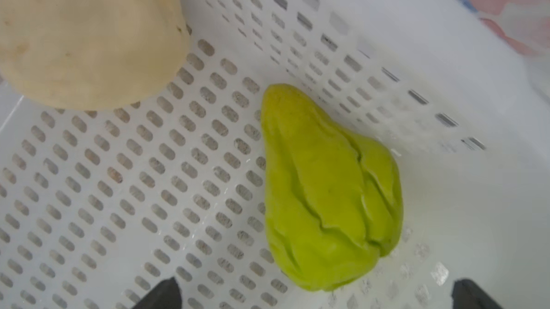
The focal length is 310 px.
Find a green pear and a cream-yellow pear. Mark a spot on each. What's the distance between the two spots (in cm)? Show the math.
Green pear: at (329, 189), depth ≈ 12.5 cm
Cream-yellow pear: at (84, 16), depth ≈ 11.8 cm
Difference across the image ≈ 11.2 cm
Depth difference = 12.5 - 11.8 = 0.7 cm
Distance = √(difference across the image² + depth difference²) = √(11.2² + 0.7²) = 11.2 cm
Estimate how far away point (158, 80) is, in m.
0.14
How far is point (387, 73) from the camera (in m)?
0.10
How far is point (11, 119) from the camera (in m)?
0.17
